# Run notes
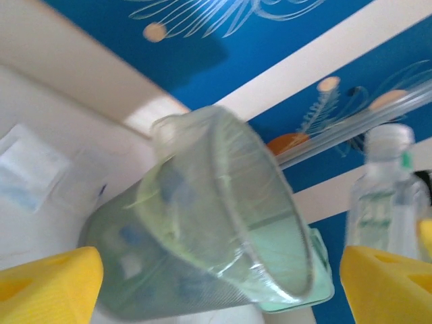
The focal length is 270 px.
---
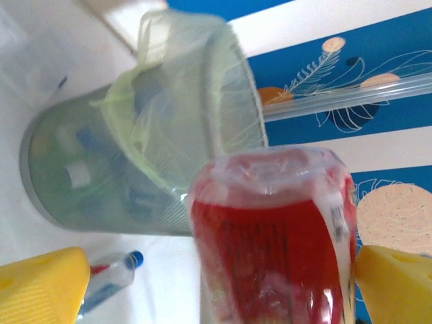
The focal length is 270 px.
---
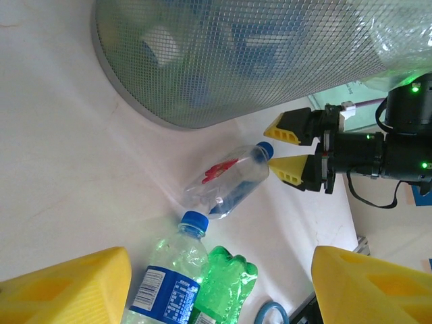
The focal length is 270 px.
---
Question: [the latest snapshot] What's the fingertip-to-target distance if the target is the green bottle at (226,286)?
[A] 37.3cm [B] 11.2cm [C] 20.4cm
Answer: [C] 20.4cm

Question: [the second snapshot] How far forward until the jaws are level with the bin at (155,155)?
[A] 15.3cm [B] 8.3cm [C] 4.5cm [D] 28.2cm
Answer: [A] 15.3cm

